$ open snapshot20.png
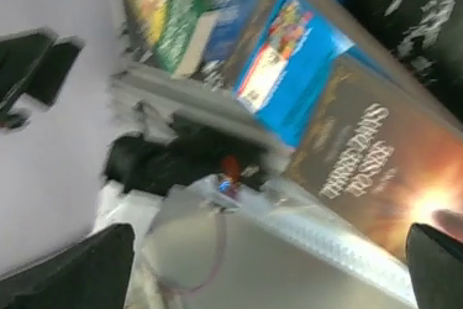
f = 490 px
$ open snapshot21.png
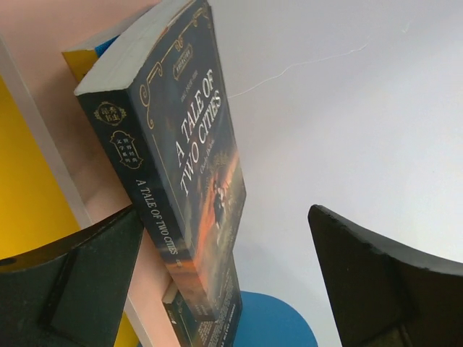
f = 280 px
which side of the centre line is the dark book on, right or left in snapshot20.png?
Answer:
right
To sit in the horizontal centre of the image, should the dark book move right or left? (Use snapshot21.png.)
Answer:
right
